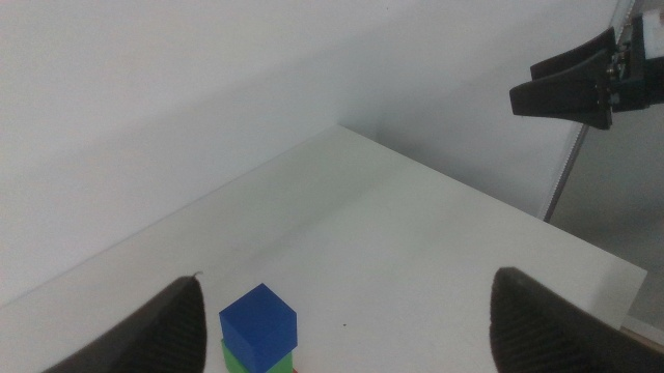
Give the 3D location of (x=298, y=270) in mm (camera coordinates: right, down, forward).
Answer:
(-55, 116, 662)

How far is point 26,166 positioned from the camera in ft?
1.819

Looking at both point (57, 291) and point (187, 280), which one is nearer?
point (187, 280)

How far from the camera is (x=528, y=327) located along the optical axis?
0.322ft

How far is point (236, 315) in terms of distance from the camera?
1.404ft

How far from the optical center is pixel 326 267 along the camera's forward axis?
665 mm

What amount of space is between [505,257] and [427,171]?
221mm

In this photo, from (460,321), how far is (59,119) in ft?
1.789

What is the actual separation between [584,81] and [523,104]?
45 mm

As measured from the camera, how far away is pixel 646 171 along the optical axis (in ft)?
2.954

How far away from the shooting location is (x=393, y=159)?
0.867 m

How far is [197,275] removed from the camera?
65.8cm

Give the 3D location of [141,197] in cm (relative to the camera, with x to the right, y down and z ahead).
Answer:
(-29.0, 1.3, 69.9)

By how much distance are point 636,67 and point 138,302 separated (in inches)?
23.62

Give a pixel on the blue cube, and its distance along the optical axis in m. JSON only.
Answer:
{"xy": [259, 323], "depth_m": 0.421}

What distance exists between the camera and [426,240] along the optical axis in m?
0.705

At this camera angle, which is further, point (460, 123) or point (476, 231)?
point (460, 123)

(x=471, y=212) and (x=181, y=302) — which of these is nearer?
(x=181, y=302)
